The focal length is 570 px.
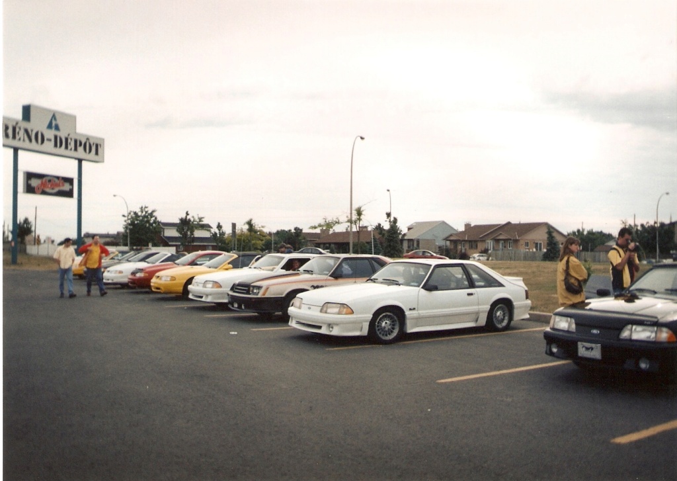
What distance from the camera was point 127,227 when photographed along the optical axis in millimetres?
56781

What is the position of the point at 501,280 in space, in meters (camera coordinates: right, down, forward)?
(2.87, 0.71, 10.02)

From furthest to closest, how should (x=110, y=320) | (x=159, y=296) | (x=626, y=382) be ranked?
1. (x=159, y=296)
2. (x=110, y=320)
3. (x=626, y=382)

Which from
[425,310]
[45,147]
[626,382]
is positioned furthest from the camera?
[45,147]

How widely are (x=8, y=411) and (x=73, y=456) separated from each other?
4.68ft

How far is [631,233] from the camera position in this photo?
26.7ft

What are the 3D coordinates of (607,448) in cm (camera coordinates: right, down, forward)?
(198, 152, 418)

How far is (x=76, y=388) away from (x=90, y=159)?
2313cm

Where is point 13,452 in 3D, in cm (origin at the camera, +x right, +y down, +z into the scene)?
(-231, 151, 405)

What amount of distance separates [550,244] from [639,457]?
60.3 meters

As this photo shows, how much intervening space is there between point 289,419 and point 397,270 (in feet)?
17.0

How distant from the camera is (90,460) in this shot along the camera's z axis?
153 inches

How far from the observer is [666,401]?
212 inches

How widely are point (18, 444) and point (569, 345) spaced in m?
5.19

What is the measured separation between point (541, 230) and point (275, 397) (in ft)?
248

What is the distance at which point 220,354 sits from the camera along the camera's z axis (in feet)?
25.2

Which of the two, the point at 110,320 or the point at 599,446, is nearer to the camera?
the point at 599,446

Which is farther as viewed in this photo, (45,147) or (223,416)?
(45,147)

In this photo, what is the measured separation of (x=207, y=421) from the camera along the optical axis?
4723 millimetres

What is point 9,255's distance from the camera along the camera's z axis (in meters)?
16.3

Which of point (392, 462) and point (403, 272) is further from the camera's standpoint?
point (403, 272)

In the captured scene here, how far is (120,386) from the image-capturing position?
5.86 metres

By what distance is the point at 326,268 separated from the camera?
11.6 meters
